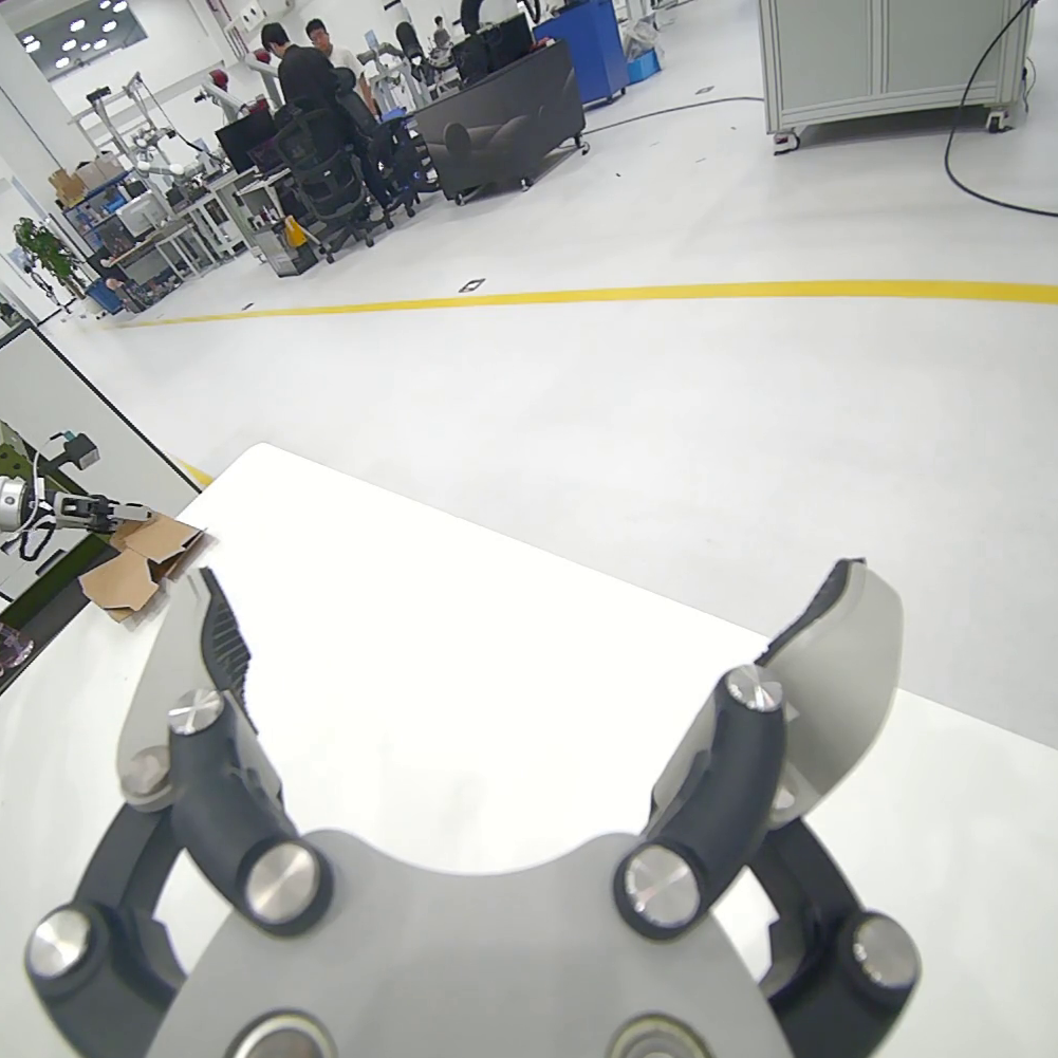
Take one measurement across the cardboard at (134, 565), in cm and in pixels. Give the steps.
Actual span ~ 14.3 cm
Edges: (100, 607), (172, 519)
Span in the image = sqrt((172 - 100)**2 + (607 - 519)**2) = 114 px
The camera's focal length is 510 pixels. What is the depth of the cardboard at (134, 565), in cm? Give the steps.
Depth = focal length * actual span / span in the image = 510 * 14.3 / 114 = 64.0 cm
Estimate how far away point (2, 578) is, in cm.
118.2
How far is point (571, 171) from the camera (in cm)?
334.3
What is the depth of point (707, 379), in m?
1.483
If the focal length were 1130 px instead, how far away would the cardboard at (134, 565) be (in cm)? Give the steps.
Depth = focal length * actual span / span in the image = 1130 * 14.3 / 114 = 141.7 cm
